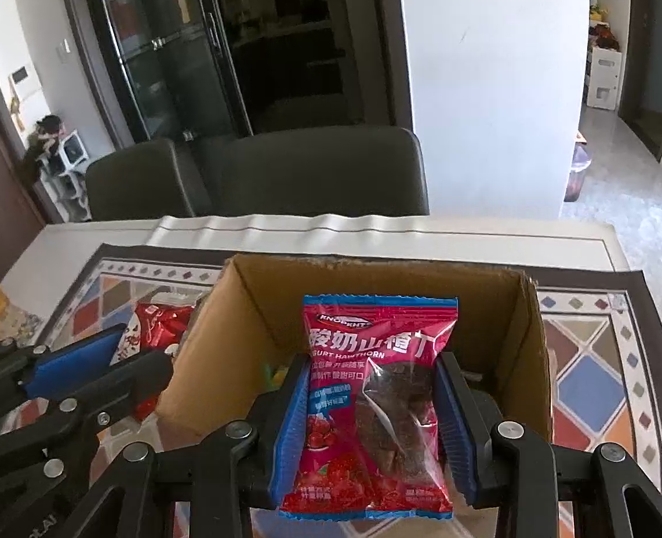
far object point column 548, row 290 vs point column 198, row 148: point column 198, row 148
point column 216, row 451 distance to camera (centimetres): 7.0
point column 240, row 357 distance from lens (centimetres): 29.9
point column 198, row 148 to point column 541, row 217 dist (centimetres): 162.9
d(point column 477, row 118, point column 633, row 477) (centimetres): 123.0
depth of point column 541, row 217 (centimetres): 124.6
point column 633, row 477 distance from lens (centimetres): 4.5
